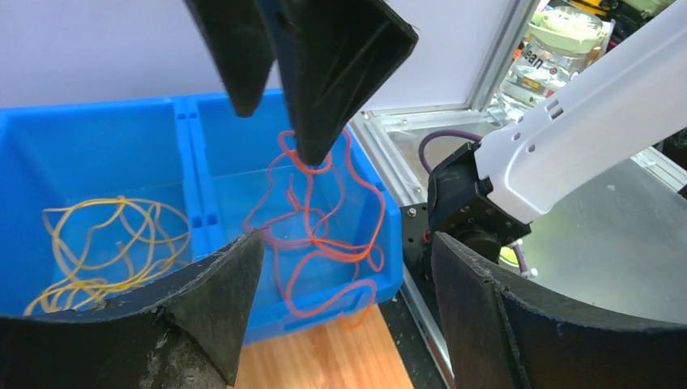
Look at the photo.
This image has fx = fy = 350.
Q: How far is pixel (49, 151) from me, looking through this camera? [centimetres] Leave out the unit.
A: 33.5
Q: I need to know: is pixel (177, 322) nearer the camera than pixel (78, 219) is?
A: yes
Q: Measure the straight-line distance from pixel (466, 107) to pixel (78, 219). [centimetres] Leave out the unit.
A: 60.3
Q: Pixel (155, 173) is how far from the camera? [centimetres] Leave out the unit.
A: 39.8
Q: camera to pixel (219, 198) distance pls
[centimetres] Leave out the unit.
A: 41.4
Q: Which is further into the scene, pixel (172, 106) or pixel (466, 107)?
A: pixel (466, 107)
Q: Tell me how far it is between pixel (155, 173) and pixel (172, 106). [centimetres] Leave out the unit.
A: 9.2
